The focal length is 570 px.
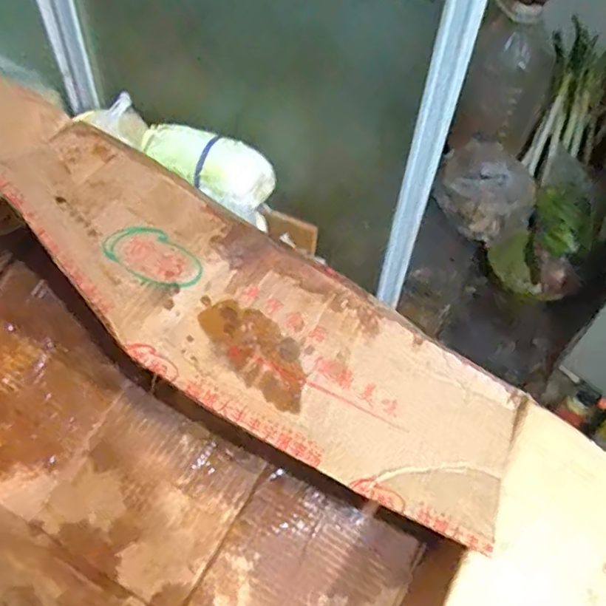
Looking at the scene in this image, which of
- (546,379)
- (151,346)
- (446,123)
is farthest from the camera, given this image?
(546,379)

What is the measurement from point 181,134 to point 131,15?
25.7cm

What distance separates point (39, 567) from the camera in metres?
0.407

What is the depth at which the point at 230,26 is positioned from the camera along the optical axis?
1.226 meters

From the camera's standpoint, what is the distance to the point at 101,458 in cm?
52.2

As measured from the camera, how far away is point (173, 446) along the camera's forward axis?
0.533 metres

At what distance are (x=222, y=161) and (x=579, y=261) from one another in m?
1.101

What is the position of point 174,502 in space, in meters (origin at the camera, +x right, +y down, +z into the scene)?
(-0.117, 0.182, 0.516)

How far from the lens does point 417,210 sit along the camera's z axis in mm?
1194

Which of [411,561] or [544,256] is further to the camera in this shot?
[544,256]

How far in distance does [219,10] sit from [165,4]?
0.110 metres

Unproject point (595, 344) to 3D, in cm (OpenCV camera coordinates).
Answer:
(71.0, 10.1, 137.7)

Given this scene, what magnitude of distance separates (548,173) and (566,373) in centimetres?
76.2

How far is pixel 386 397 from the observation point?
485 mm

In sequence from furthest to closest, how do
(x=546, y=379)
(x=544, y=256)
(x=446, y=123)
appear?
(x=544, y=256) → (x=546, y=379) → (x=446, y=123)

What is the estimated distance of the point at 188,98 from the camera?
52.56 inches

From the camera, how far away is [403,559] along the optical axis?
1.706 ft

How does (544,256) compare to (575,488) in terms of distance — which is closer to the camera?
(575,488)

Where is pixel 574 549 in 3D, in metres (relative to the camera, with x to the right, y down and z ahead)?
(0.229, 0.208, 0.478)

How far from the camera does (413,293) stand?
1.653 metres

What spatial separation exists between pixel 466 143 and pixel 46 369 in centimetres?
161.1

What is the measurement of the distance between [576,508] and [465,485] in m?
0.114
